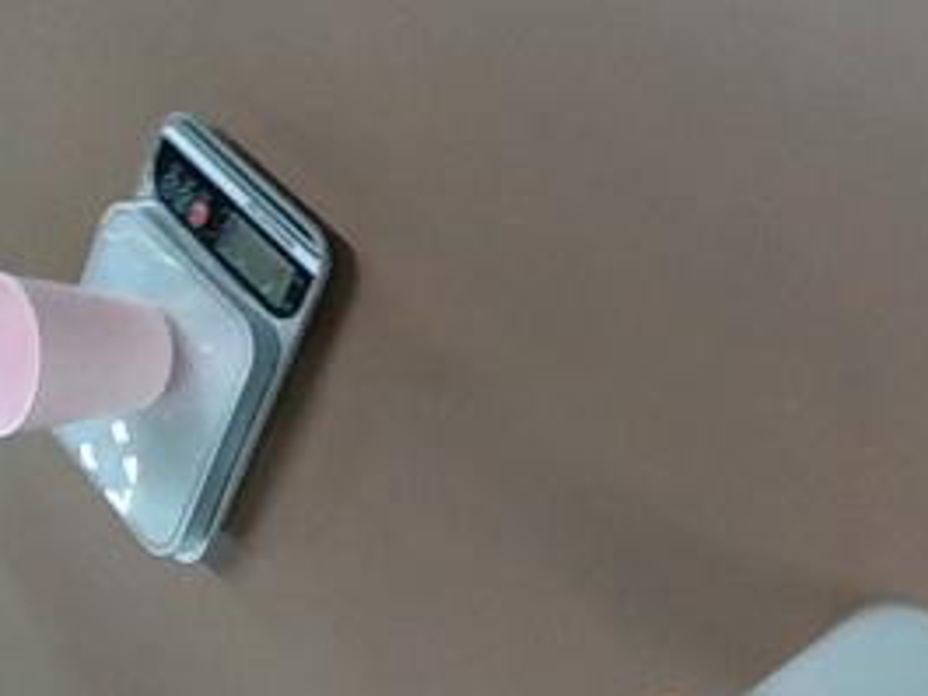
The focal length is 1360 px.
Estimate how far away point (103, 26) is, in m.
0.773
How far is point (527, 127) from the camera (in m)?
0.585
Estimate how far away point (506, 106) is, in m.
0.592
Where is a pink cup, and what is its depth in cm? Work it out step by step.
Pixel: (47, 354)
Edge pixels: (63, 285), (63, 421)
Apparent size = 421 - 285 = 136 px
Physical size ~ 6.4 cm
Depth = focal length * physical size / apparent size = 1360 * 6.4 / 136 = 64.0 cm
